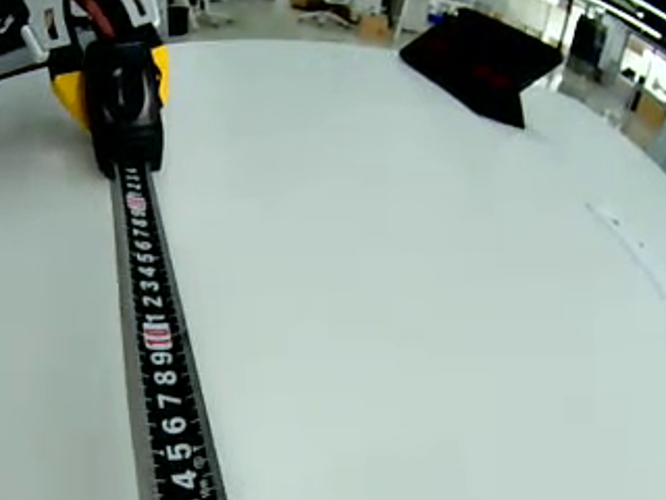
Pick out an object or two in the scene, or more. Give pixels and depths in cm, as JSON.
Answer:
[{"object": "tape measure", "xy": [123, 90], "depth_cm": 24.5}, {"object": "blade", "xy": [167, 396], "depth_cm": 14.1}]

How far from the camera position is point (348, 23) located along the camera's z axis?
4.156m

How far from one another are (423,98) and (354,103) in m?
0.100

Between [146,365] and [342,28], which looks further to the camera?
[342,28]

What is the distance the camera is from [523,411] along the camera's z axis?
17.4 cm

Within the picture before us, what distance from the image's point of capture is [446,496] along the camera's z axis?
0.452 ft

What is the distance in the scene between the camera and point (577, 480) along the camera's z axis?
15.4 cm

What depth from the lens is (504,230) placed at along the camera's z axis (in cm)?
27.9

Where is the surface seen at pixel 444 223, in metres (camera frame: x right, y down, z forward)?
(0.069, -0.018, 0.268)

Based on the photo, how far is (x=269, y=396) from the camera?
0.506 ft

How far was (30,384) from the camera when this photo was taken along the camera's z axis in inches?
5.29

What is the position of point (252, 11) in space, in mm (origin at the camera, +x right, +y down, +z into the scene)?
(-619, -2517, 4080)

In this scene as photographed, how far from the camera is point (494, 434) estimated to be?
0.532 feet

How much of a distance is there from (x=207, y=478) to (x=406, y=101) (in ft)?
1.407

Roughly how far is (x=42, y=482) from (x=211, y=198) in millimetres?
184

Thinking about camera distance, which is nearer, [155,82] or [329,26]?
[155,82]

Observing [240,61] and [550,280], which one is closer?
[550,280]

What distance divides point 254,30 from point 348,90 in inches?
136.39
